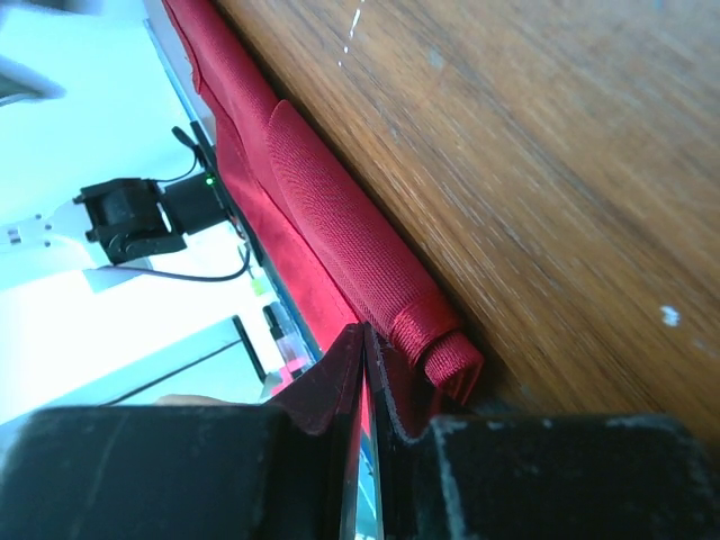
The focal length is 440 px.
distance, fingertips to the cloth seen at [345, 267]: 1.9 inches
